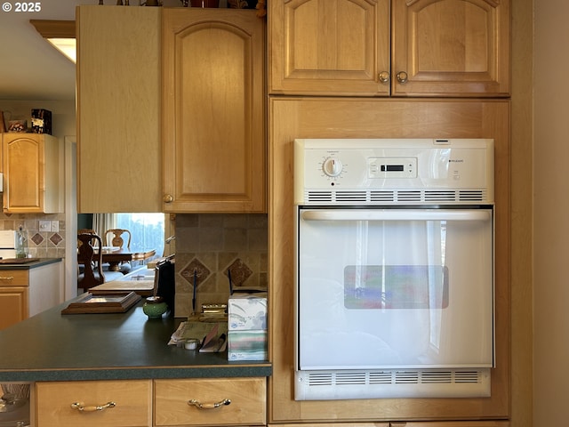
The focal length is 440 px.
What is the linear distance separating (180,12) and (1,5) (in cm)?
150

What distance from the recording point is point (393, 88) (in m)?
1.49

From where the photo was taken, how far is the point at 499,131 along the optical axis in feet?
4.92

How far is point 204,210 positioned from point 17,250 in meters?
3.74

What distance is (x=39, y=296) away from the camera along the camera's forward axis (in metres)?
4.34

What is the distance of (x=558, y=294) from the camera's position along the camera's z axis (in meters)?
1.37

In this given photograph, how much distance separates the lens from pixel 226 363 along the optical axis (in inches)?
58.1

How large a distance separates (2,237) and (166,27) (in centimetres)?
391

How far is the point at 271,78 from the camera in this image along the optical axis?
147cm

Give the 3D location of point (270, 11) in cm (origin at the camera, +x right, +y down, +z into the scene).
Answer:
(-5, -67, 147)

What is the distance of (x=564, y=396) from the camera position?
1.34 metres

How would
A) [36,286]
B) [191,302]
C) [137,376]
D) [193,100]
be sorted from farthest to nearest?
1. [36,286]
2. [191,302]
3. [193,100]
4. [137,376]

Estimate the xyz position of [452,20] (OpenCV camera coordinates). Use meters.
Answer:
(0.56, -0.64, 1.48)

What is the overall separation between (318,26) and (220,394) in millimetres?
1260

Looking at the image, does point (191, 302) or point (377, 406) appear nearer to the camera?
point (377, 406)

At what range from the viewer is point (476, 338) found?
1460mm

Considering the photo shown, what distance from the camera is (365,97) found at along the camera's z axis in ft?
4.91

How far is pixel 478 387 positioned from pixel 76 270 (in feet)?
14.8

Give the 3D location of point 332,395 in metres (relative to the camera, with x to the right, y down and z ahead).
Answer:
(0.16, 0.60, 1.47)

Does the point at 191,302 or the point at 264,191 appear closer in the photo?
the point at 264,191

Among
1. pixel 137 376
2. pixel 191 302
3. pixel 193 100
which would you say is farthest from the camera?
pixel 191 302

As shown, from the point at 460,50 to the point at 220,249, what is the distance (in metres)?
1.32

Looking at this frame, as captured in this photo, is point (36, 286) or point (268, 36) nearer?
point (268, 36)
